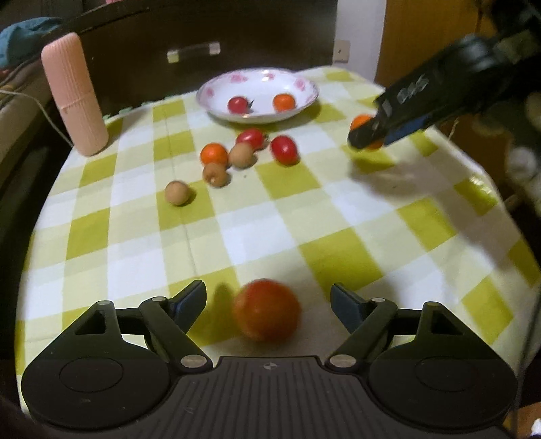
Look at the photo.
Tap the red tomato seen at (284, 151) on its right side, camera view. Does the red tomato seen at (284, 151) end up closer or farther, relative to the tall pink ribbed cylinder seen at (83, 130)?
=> Closer
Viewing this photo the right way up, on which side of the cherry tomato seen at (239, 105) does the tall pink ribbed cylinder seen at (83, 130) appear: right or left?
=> Left
